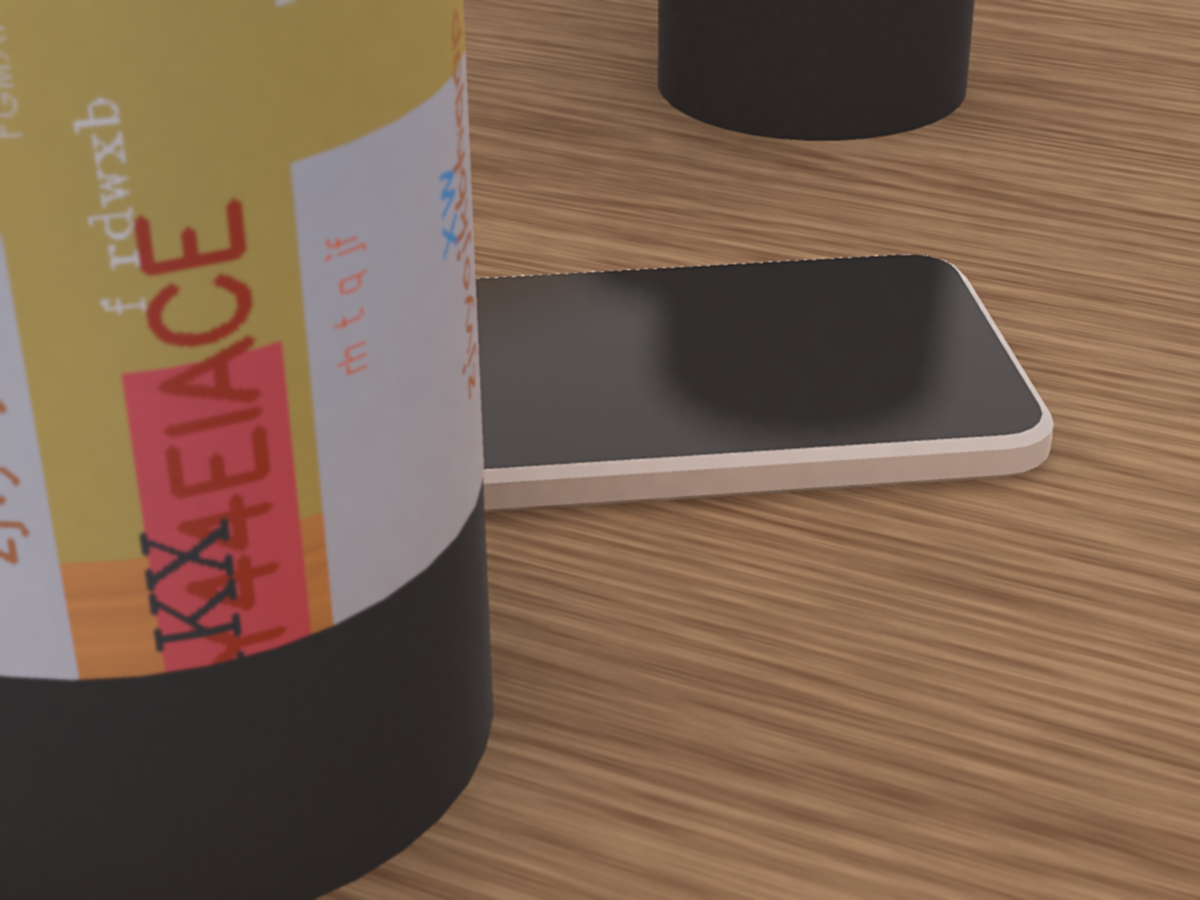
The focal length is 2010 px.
farther from camera: the point at (x=296, y=847) or the point at (x=731, y=301)? The point at (x=731, y=301)
Between the point at (x=177, y=847) and the point at (x=503, y=482), which is nearer the lens? The point at (x=177, y=847)
Is the point at (x=744, y=127) at less than 90 cm from the camera? Yes
what depth is the point at (x=857, y=333) at 36.7 cm
is the camera less than 60 cm away from the point at (x=766, y=544) Yes
In the actual world, the point at (x=731, y=301) is how far from the point at (x=503, y=482)? 7.4 cm
